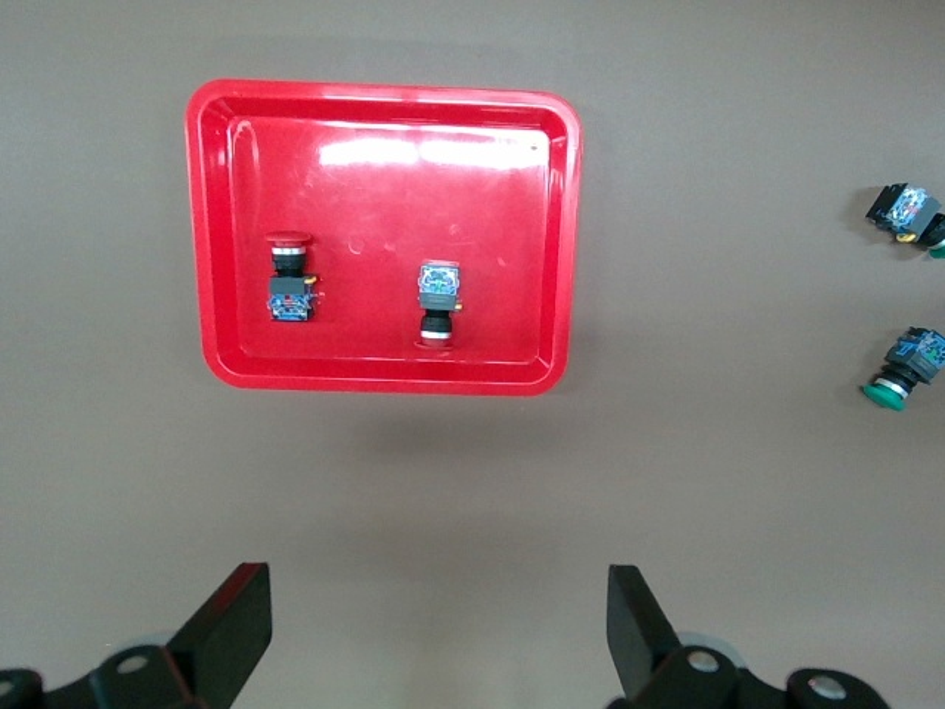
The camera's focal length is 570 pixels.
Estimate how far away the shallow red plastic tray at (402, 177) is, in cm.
49.6
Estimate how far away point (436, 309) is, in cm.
51.2
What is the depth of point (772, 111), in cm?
50.7
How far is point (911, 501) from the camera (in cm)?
60.1
